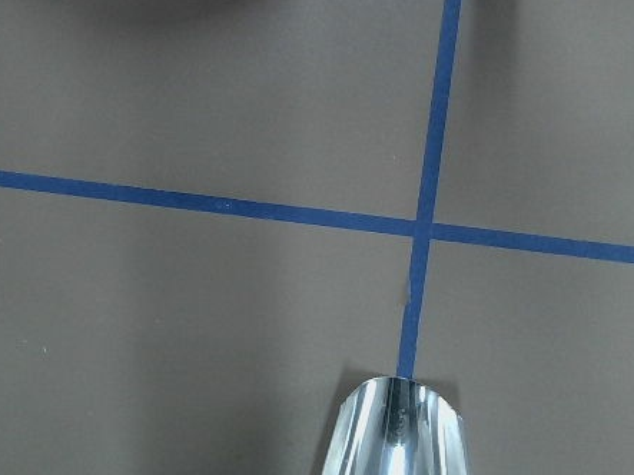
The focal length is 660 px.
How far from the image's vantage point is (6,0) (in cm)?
39.9

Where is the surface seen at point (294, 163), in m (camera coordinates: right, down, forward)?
(-0.014, -0.044, 0.395)

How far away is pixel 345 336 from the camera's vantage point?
0.397m

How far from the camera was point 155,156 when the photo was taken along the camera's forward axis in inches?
15.68

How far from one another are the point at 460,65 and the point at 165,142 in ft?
0.598

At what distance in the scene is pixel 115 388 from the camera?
0.403m

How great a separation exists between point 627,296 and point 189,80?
0.948 ft

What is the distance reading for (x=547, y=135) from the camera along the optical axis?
39.0 centimetres

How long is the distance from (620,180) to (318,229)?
0.179m

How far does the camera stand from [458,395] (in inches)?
15.59

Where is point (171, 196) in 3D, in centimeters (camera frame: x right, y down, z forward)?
(-8.8, -2.5, 39.8)

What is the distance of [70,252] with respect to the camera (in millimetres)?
402

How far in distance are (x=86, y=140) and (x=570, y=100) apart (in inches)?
11.42

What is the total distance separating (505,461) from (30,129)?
1.144 ft

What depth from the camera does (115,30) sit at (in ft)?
1.303

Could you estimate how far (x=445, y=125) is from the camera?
0.392 meters

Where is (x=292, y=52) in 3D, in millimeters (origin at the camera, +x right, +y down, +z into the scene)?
(-15, -111, 394)

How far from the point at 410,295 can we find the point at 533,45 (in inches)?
6.47
